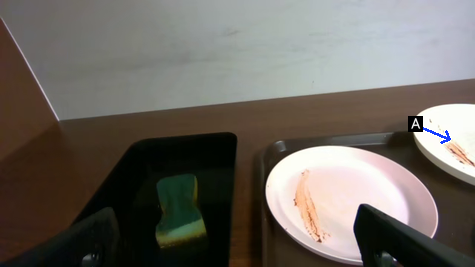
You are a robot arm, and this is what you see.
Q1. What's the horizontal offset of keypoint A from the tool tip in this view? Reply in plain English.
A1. It's 320 millimetres right.

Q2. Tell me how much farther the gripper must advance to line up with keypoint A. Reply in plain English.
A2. 251 millimetres along the approach axis.

